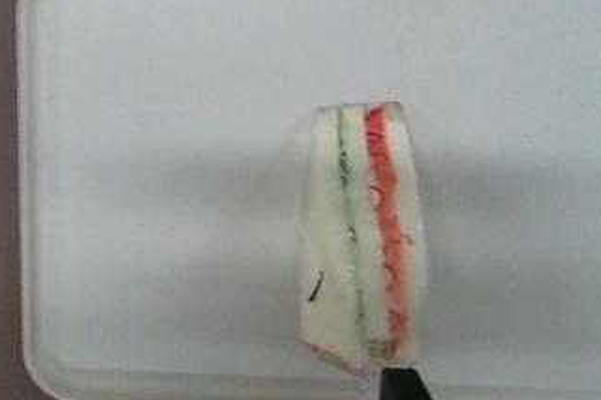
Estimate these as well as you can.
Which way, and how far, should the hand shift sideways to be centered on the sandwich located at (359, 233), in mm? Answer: 81 millimeters to the right
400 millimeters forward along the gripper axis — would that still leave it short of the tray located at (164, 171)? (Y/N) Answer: N
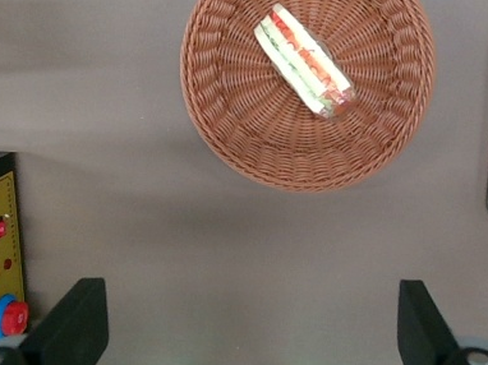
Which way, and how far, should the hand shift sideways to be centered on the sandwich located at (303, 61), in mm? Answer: 25 millimeters to the right
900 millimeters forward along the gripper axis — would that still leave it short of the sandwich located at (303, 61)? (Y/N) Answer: N
